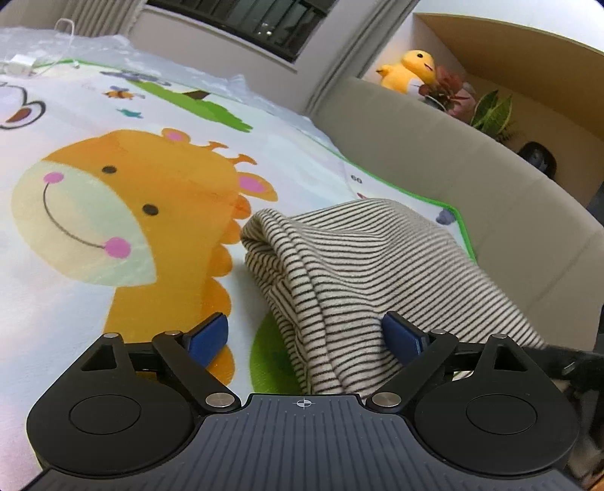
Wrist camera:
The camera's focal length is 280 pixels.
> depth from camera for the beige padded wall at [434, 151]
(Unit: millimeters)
704mm
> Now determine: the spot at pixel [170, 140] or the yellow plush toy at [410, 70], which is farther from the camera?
the yellow plush toy at [410, 70]
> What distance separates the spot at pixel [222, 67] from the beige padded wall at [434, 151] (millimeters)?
1693mm
